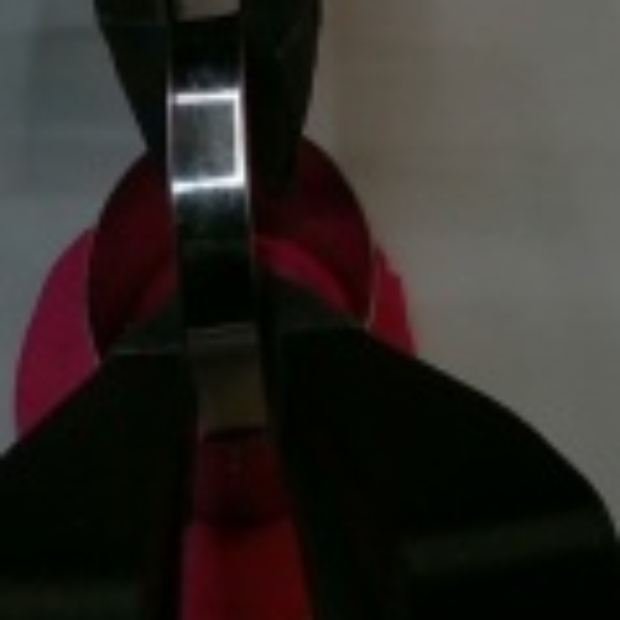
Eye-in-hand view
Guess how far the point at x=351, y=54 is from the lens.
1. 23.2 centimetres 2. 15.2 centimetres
1
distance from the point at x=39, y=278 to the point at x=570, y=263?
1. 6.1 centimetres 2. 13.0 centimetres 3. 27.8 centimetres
2
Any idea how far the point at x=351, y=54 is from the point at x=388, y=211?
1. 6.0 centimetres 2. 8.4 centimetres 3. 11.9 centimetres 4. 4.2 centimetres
4
